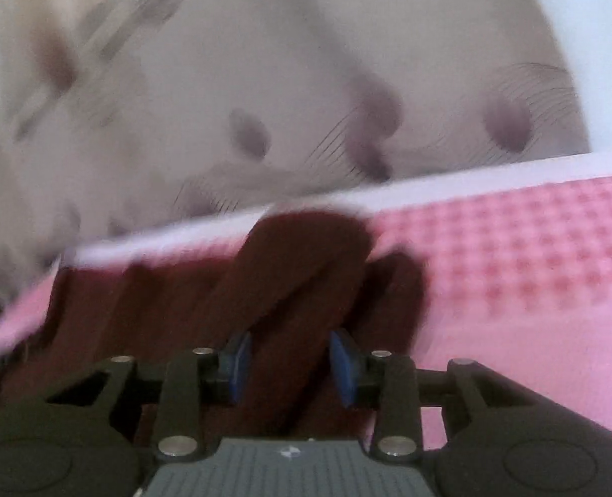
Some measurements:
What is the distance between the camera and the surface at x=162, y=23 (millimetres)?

406 mm

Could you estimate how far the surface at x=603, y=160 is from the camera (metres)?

0.296 m

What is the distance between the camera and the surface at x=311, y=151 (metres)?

0.471 m

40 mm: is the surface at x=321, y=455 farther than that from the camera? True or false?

true

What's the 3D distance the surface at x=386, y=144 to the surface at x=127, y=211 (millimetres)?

478 mm

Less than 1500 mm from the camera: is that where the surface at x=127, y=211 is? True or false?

true

